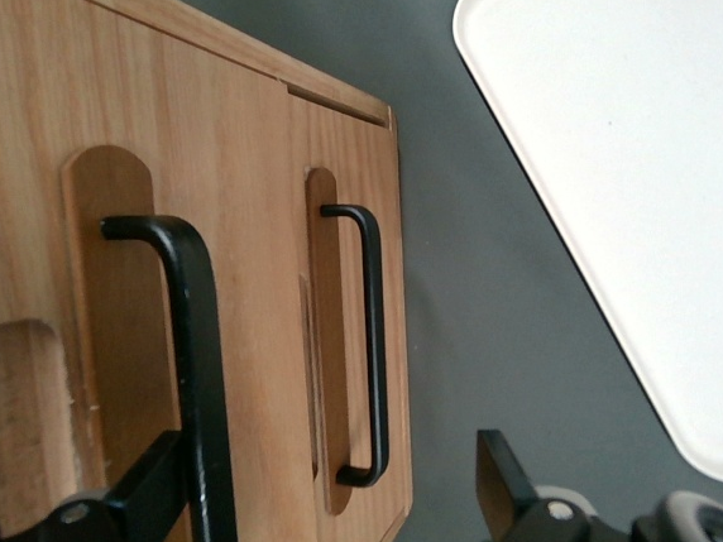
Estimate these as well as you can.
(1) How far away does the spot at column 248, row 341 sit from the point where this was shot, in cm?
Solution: 21.3 cm
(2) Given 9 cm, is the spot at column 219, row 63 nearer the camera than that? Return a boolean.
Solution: false
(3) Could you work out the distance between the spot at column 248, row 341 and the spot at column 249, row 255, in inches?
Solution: 1.5 in
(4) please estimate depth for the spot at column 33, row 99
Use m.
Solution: 0.134 m
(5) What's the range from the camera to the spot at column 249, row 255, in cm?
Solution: 21.6 cm
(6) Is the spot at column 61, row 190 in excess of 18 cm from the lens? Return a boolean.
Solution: false
